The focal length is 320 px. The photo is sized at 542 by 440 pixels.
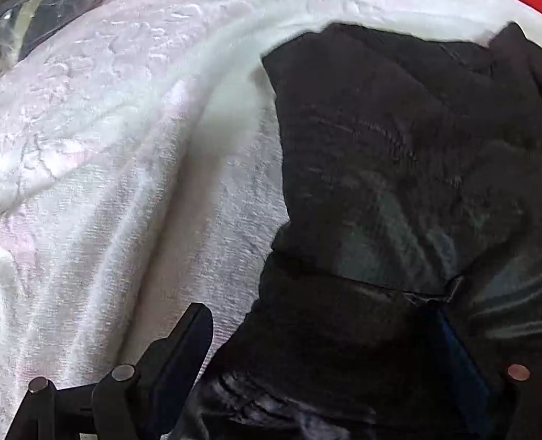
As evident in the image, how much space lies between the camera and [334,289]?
10.1cm

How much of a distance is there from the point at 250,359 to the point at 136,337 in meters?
0.072

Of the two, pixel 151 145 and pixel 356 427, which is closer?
pixel 356 427

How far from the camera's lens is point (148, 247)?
0.152 m

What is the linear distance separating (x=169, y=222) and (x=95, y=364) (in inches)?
3.26

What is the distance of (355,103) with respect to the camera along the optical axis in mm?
131

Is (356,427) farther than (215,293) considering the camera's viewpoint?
No

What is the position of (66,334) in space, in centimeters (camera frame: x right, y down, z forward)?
(-10.6, 5.7, 13.2)

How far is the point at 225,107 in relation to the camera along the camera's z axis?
0.666ft

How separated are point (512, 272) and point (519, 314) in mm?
16

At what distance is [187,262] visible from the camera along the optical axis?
0.504ft

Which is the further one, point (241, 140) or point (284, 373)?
point (241, 140)

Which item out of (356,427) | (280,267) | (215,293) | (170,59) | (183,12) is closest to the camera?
(356,427)

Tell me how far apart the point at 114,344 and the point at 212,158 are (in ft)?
0.371

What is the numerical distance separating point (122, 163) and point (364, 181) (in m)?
0.138

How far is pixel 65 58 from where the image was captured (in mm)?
278

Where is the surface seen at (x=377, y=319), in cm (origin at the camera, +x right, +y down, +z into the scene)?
(3.3, 3.2, 9.5)

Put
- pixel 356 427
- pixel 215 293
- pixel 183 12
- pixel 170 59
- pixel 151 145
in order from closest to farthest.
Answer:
pixel 356 427, pixel 215 293, pixel 151 145, pixel 170 59, pixel 183 12

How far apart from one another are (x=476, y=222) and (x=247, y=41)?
228mm

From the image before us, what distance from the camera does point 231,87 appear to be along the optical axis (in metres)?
0.214

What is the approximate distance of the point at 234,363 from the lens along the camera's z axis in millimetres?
98

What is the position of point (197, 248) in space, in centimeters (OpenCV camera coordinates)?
(-3.7, 1.4, 15.7)

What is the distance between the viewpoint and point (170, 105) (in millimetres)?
201
